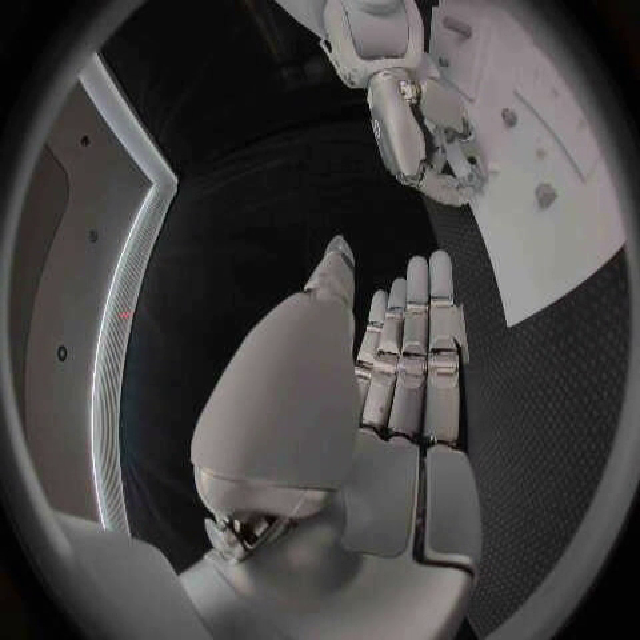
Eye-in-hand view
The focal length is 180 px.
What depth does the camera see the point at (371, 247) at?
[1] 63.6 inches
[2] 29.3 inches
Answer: 2
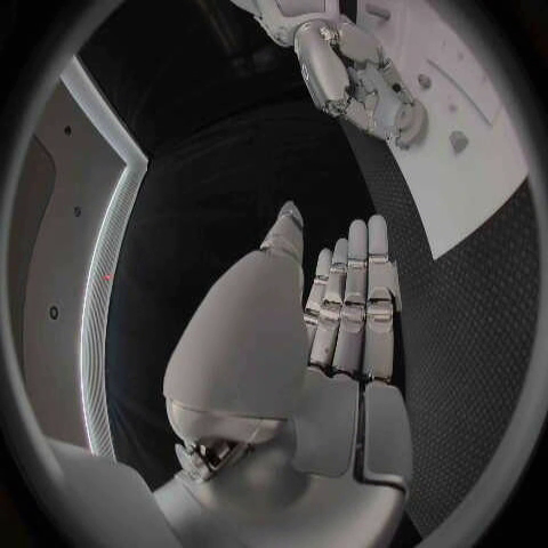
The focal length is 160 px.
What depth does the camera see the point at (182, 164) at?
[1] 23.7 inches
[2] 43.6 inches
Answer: 2
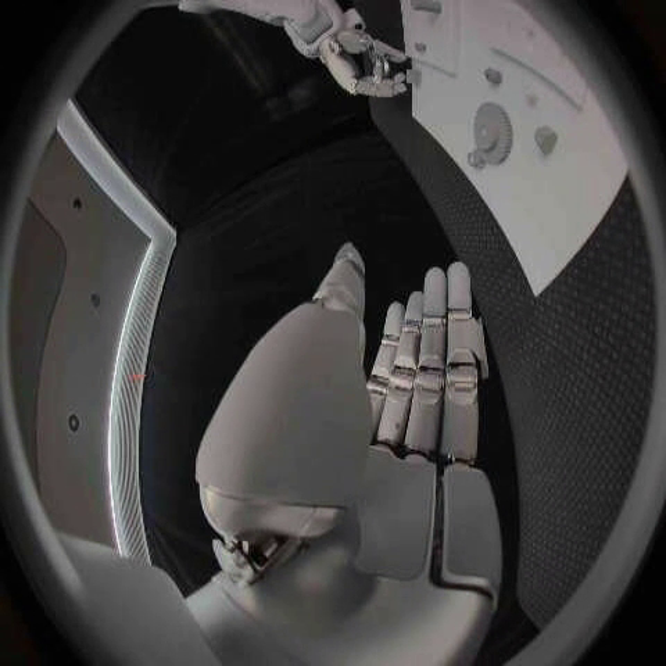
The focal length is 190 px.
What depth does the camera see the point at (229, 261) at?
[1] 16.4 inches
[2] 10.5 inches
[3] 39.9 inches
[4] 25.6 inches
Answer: 3
